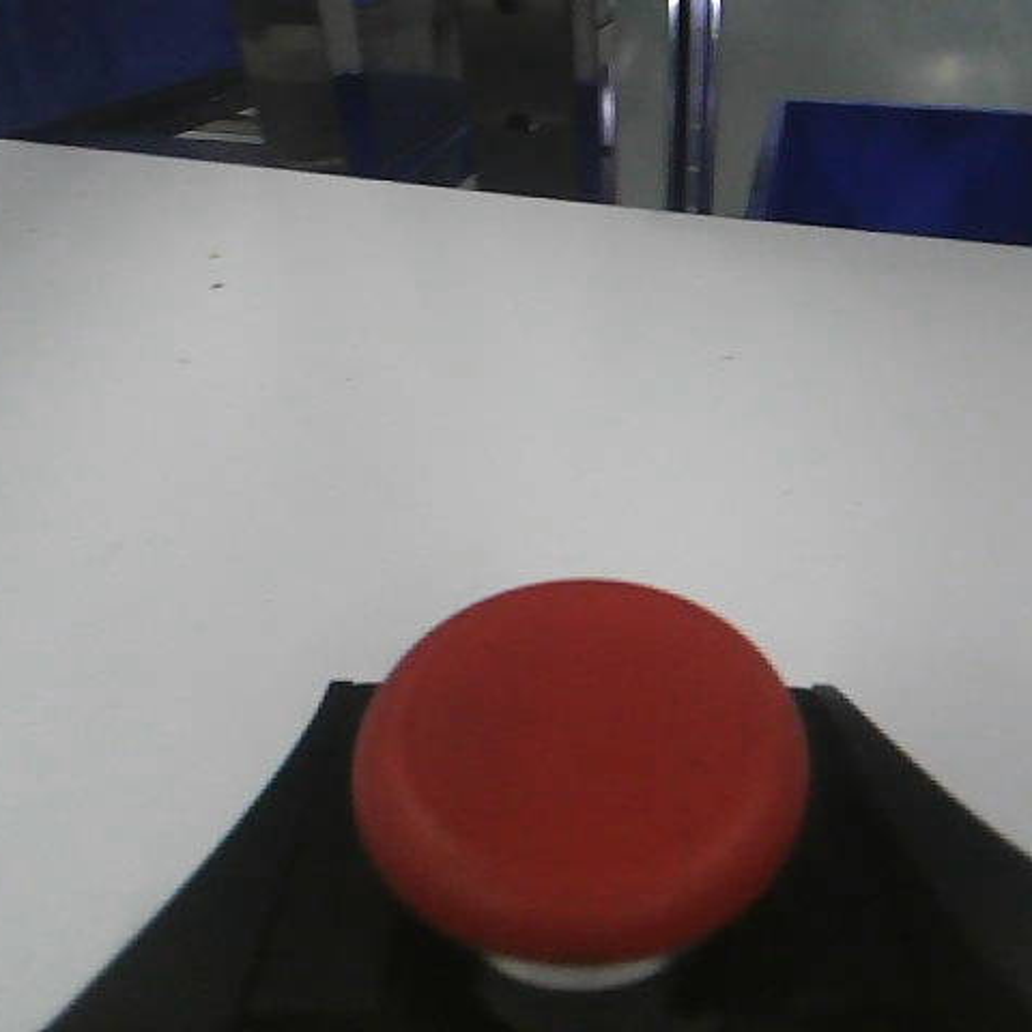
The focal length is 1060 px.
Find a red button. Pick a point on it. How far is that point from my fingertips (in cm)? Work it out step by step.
Where the fingertips would meet: pixel (585, 745), depth: about 12.0 cm
Red button: pixel (579, 762), depth: about 9.0 cm
Ahead = object depth - fingertip depth = 9.0 - 12.0 = -3.0 cm
Right of the fingertips: about -0.1 cm
Down from the fingertips: about -0.6 cm
Total distance = sqrt(ahead^2 + right^2 + down^2) = sqrt((-3.0)^2 + (-0.1)^2 + (-0.6)^2) = 3.1 cm
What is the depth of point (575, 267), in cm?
27.3
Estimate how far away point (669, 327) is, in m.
0.250
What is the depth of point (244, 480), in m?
0.211
